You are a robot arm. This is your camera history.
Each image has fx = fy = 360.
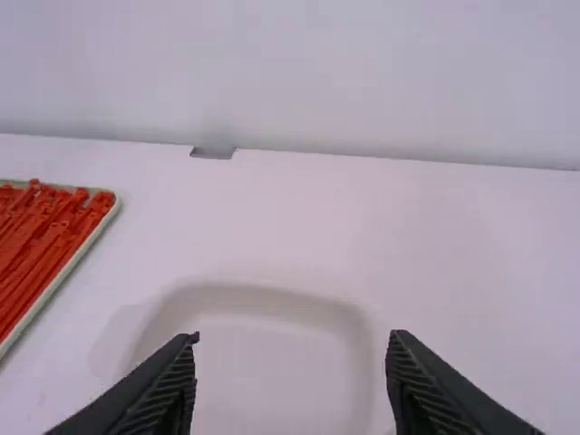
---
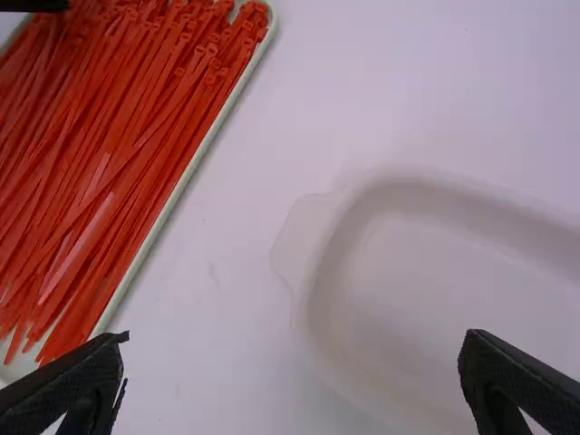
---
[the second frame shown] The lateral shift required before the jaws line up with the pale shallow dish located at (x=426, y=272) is 90 mm right.
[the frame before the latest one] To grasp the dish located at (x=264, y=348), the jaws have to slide left.
